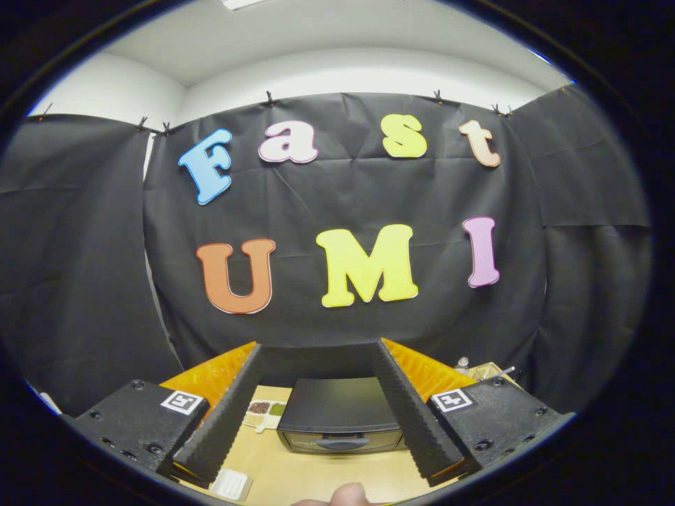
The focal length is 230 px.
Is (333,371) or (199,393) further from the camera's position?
(333,371)

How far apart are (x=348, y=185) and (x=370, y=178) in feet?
0.310

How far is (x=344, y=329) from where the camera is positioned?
2.525 feet

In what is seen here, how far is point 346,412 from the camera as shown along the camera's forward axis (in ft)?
1.316

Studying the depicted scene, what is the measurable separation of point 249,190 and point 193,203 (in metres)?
0.253

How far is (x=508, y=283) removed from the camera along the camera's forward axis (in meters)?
0.814

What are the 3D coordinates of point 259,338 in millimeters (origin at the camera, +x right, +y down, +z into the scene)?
(-283, 364, 748)

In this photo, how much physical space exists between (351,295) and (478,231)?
600 mm

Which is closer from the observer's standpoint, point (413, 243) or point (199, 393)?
point (199, 393)

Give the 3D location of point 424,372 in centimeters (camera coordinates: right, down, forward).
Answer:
(4.9, 7.4, 10.0)

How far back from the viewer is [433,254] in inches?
31.52

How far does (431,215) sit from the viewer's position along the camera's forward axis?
80.9 cm

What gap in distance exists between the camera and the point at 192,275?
743 millimetres

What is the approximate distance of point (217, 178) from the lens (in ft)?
2.489

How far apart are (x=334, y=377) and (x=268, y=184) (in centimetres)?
88.6

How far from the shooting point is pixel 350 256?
778 millimetres

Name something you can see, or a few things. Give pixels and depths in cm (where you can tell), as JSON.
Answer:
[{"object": "light wooden table", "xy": [313, 474]}, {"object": "black toaster oven", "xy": [340, 414], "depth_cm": 39.0}, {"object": "small white card", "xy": [230, 484]}]
